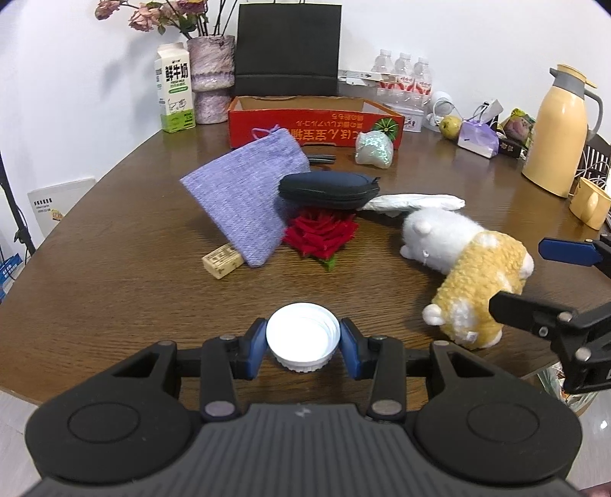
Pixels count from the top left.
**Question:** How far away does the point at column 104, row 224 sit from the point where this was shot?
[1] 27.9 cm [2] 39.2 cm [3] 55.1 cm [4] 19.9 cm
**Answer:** 1

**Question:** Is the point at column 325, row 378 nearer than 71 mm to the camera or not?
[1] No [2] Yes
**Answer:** 1

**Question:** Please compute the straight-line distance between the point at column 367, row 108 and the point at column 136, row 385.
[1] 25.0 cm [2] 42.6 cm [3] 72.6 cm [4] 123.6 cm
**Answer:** 3

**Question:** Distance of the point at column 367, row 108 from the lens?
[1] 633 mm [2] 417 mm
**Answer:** 1

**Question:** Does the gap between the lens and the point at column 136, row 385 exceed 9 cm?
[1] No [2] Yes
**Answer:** 1

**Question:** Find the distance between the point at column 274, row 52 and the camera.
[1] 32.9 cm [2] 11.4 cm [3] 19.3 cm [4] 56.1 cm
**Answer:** 4

